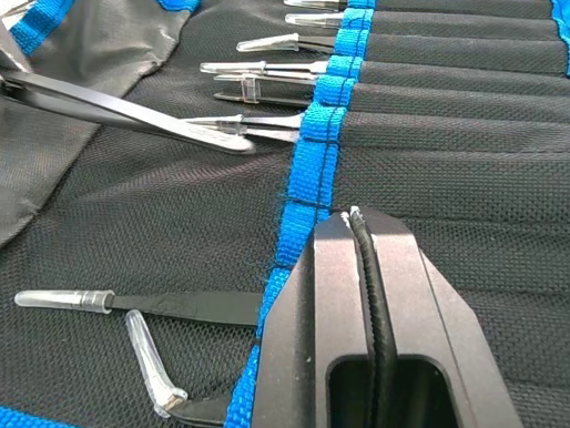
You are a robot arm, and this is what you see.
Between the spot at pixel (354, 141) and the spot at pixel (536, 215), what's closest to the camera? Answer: The spot at pixel (536, 215)
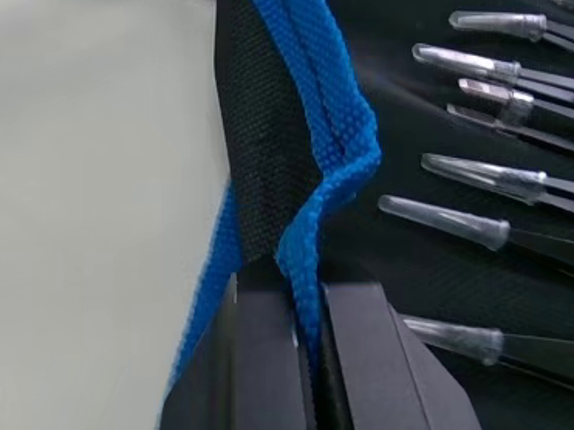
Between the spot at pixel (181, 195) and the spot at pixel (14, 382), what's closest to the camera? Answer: The spot at pixel (14, 382)
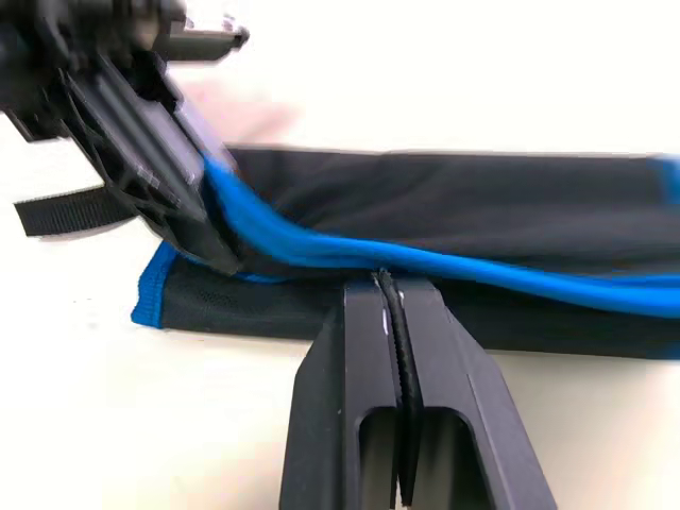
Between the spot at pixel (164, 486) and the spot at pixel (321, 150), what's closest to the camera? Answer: The spot at pixel (164, 486)
